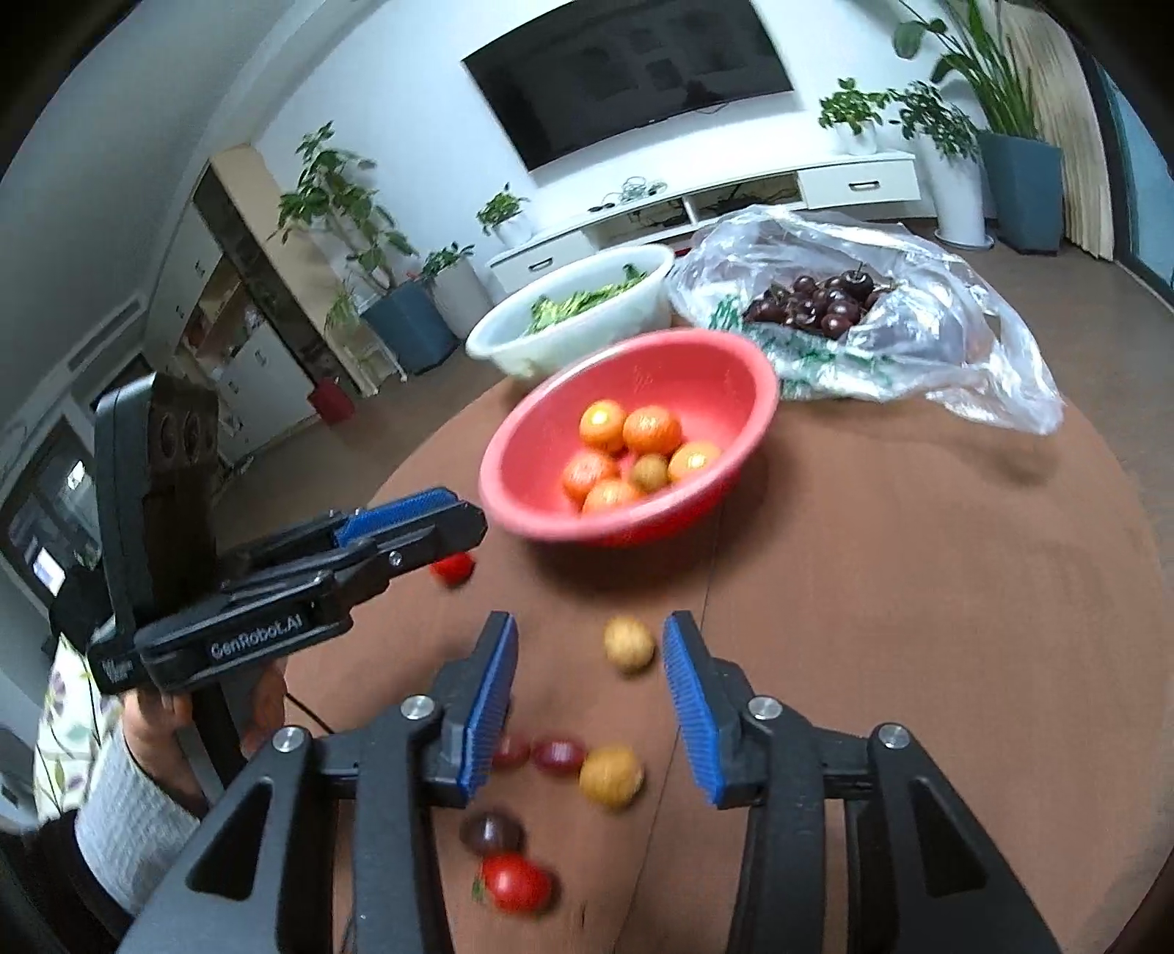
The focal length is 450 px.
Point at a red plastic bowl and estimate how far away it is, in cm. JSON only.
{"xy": [740, 455], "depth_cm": 20.1}
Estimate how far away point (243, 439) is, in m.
3.87
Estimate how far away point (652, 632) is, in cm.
22.6
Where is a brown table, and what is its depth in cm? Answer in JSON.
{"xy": [916, 588], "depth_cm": 17.3}
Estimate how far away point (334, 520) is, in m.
0.19
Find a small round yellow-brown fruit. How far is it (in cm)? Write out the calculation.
Location: (629, 643)
Opposite edges: (606, 623), (649, 666)
Apparent size = sqrt((649 - 606)^2 + (666 - 623)^2) = 61 px
Real size: about 2.9 cm
Distance = focal length * real size / apparent size = 450 * 2.9 / 61 = 21.4 cm
